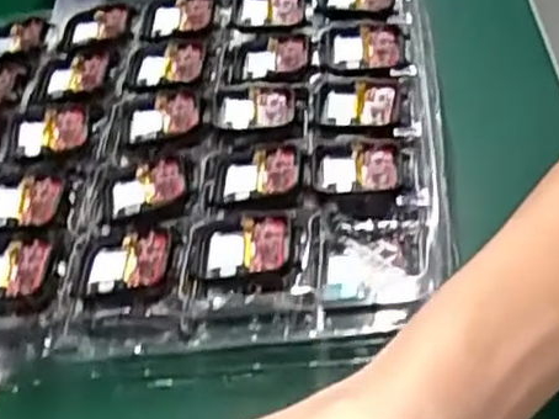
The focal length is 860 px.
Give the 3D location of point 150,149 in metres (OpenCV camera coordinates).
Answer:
(-0.065, -0.030, 0.444)

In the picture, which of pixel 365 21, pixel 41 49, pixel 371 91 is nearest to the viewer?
pixel 371 91

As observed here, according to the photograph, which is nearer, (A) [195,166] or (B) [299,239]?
(B) [299,239]

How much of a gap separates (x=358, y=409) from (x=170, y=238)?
0.585 ft

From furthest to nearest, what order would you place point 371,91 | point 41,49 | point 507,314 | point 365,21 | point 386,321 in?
point 41,49, point 365,21, point 371,91, point 386,321, point 507,314

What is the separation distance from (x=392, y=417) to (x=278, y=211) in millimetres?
165

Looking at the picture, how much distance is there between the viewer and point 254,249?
37.9 cm

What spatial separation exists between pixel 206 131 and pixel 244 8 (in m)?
0.113

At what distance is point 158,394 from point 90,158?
0.448 feet

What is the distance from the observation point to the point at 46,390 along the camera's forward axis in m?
0.395

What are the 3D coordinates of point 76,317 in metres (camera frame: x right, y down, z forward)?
(-0.089, 0.048, 0.385)

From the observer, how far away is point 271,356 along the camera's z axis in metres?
0.369

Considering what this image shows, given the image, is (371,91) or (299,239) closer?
(299,239)

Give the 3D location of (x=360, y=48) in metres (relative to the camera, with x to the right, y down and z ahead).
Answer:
(0.045, -0.090, 0.480)

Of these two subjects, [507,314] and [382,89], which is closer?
[507,314]

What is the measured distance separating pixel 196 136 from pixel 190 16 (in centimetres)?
10.6

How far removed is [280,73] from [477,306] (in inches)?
8.83

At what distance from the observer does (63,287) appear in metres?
0.408

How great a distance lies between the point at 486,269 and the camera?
29.4cm

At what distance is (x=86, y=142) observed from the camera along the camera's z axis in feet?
1.494

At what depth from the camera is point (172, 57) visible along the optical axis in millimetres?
492

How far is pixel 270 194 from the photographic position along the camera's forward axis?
0.400m

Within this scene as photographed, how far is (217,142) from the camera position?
1.439 feet
